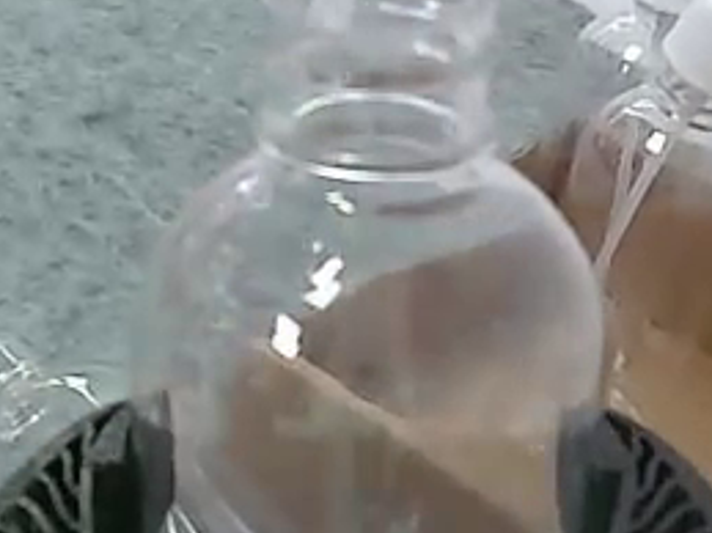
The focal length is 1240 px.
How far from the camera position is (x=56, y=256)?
386 mm

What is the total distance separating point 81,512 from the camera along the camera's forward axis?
0.370ft

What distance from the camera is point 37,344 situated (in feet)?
1.154

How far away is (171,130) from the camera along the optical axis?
45.4 centimetres

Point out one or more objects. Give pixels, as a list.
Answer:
- clear bottle (350, 350)

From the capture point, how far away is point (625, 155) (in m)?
0.322

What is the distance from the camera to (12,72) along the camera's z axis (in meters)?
0.462

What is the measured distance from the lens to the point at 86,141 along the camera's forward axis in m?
0.437
